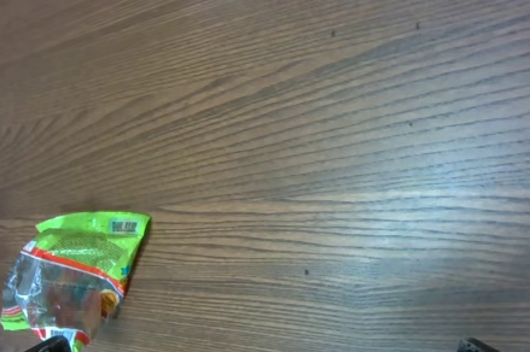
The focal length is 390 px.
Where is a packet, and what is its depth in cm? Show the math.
Pixel: (64, 293)
Edge pixels: (21, 250), (125, 292)
Apparent size = sqrt((125 - 21)^2 + (292 - 250)^2) = 112 px
True size ≈ 10.4 cm
Distance = focal length * true size / apparent size = 390 * 10.4 / 112 = 36.2 cm
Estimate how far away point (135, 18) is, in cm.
42.4
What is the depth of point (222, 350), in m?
0.36
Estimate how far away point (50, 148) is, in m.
0.47
